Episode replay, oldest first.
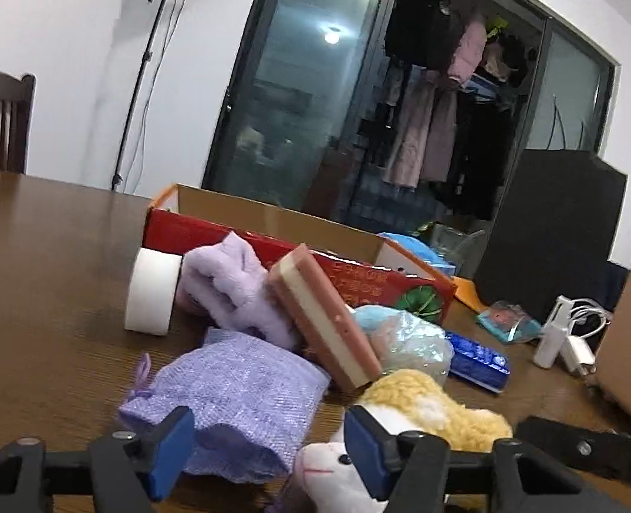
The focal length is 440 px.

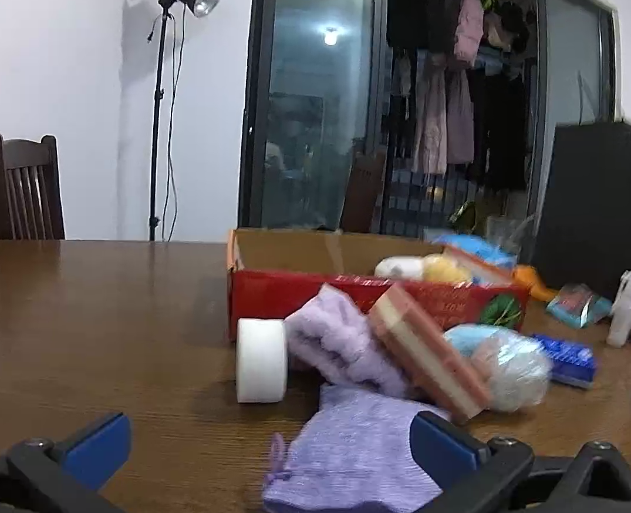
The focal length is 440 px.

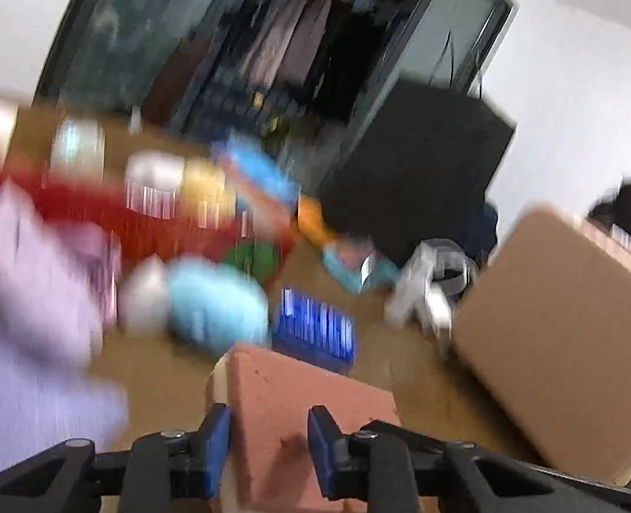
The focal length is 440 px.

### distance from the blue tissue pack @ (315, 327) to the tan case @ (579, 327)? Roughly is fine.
approx. 1 ft

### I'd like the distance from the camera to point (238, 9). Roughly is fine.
approx. 10 ft

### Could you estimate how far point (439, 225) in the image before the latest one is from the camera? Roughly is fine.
approx. 13 ft

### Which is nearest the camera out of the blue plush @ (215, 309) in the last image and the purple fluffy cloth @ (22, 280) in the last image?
the purple fluffy cloth

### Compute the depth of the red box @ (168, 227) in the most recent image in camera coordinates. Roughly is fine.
approx. 1 ft

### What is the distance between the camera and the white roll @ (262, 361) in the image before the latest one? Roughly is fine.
approx. 1 ft

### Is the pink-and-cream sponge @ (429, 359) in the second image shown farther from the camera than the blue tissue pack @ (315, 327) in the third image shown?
no

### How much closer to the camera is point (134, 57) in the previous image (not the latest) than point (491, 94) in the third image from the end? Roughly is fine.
5 ft

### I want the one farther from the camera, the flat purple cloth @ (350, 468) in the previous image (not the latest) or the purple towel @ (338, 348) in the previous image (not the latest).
the purple towel

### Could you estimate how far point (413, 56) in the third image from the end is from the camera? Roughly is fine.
approx. 9 ft

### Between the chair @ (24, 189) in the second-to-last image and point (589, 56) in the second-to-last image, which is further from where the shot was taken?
point (589, 56) in the second-to-last image

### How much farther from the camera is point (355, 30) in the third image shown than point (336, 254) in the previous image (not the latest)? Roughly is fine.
8 ft

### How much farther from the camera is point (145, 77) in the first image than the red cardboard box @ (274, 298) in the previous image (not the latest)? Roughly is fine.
5 ft

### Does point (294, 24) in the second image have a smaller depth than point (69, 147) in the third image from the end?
no

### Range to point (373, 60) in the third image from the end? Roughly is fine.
approx. 7 ft

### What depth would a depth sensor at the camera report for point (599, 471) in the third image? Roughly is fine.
approx. 1 ft

